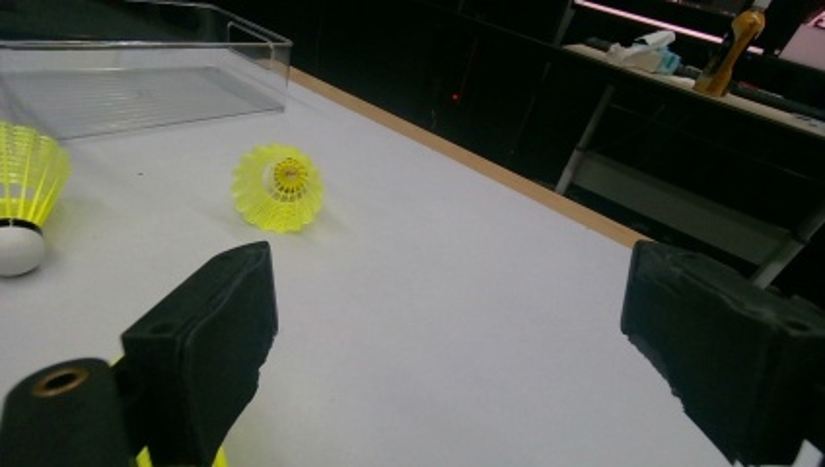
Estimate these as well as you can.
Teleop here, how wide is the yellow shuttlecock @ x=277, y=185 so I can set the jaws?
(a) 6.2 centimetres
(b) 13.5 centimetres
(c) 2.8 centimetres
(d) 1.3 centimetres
a
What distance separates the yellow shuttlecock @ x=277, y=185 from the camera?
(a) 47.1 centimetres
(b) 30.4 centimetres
b
